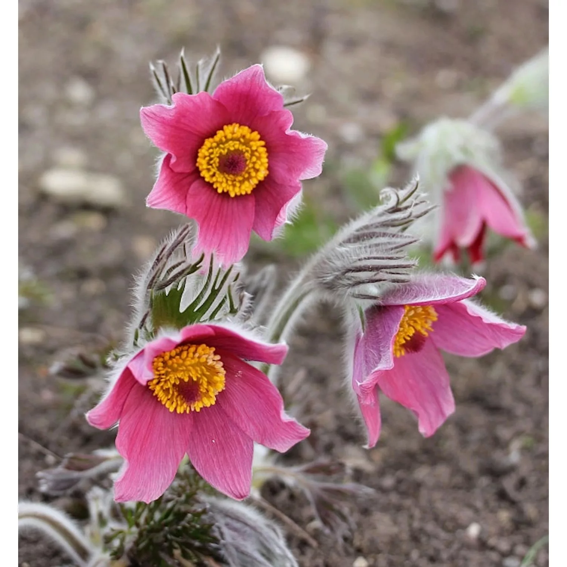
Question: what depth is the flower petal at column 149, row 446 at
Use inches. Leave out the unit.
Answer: 12.0

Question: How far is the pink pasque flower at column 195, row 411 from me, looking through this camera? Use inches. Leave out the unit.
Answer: 12.4

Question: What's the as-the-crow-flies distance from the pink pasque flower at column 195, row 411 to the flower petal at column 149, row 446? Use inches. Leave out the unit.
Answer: 0.7

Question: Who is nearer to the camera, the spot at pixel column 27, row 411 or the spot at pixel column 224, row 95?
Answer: spot at pixel column 224, row 95

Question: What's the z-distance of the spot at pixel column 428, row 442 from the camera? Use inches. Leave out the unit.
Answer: 17.9

